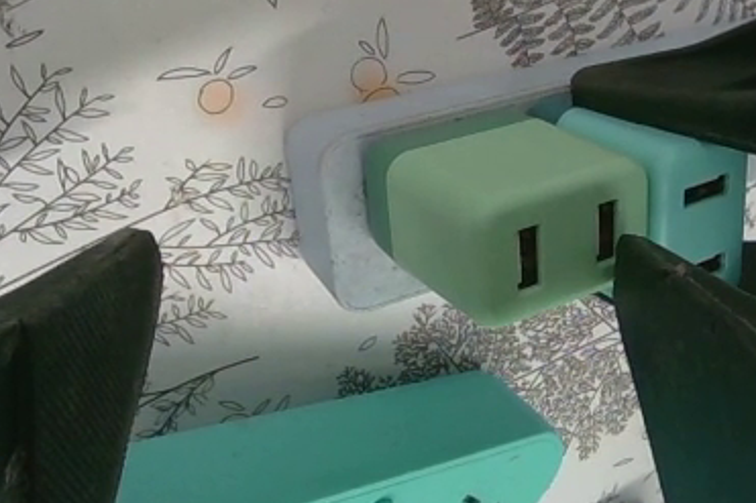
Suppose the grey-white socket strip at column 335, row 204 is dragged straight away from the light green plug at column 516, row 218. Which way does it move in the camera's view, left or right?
Left
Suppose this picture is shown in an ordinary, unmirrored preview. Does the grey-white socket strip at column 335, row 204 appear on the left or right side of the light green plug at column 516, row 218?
Left
